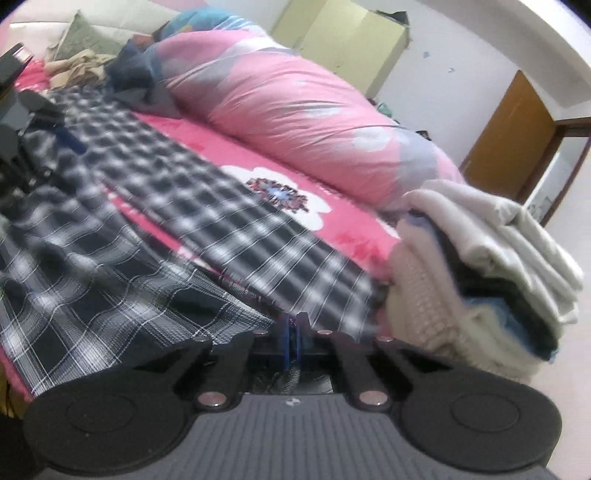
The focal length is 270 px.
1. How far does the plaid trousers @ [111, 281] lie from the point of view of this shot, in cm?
20.9 cm
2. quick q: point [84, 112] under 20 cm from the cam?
no
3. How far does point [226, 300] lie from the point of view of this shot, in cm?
27.0 cm
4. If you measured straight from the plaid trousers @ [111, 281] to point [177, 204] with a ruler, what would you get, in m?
0.179 m
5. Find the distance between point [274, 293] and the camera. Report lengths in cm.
32.3 cm
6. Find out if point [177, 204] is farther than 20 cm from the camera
yes
